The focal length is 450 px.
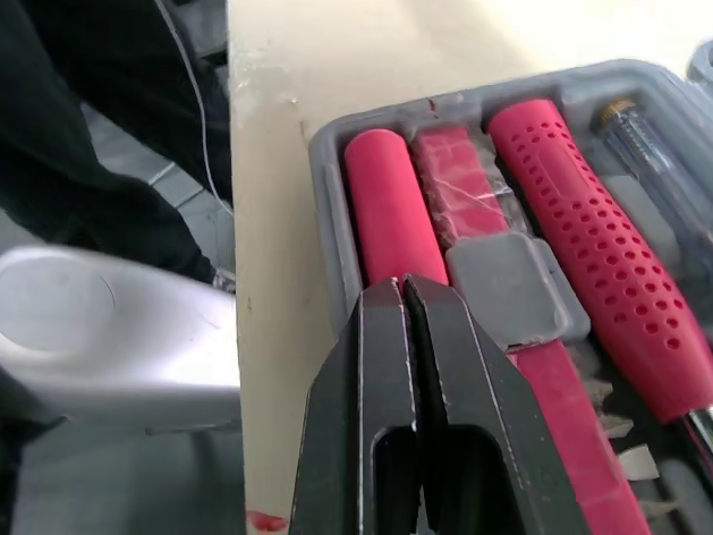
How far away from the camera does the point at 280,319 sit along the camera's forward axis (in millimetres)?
123

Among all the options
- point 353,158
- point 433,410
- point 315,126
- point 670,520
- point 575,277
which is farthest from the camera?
point 315,126

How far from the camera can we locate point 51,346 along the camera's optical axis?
9.88 inches

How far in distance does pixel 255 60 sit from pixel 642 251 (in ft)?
0.57

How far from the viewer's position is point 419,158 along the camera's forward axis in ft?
0.44

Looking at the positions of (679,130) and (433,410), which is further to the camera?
(679,130)

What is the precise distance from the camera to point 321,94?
0.18 metres

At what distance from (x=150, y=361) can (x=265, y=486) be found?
19.8cm

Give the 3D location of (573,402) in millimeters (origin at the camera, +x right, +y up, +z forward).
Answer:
(45, -28, 91)

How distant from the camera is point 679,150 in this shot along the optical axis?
0.391 feet

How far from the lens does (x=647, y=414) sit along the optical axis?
94mm

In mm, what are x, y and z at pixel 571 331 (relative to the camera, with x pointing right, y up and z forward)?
(49, -15, 101)

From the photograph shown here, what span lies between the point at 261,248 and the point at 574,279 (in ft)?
0.29

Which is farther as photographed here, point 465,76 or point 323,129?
point 465,76

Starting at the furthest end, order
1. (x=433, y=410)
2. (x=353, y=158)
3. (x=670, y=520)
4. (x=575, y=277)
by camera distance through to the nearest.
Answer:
1. (x=353, y=158)
2. (x=575, y=277)
3. (x=670, y=520)
4. (x=433, y=410)

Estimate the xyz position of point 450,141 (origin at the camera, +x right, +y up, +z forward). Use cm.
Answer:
(2.9, 3.9, 13.6)

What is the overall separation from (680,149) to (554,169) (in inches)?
1.35

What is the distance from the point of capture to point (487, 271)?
0.11m

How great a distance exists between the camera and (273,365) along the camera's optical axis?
4.56 inches

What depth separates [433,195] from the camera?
0.412 feet

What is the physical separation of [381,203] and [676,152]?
0.270 feet

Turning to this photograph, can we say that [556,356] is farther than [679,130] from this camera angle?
No

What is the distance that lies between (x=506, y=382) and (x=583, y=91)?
11.4 centimetres
